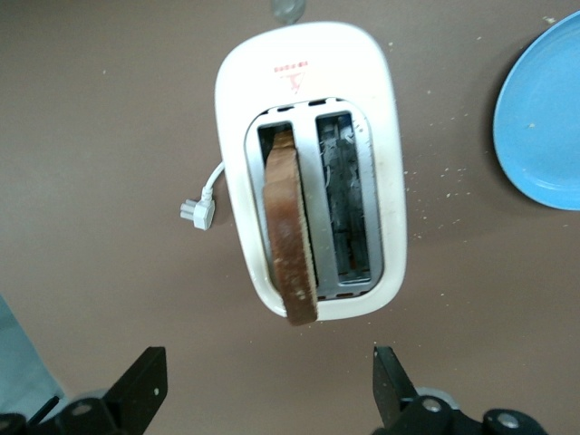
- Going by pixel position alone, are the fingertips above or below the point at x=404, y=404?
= above
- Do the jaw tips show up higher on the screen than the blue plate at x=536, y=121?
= no
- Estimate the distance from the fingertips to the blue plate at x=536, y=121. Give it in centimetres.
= 38
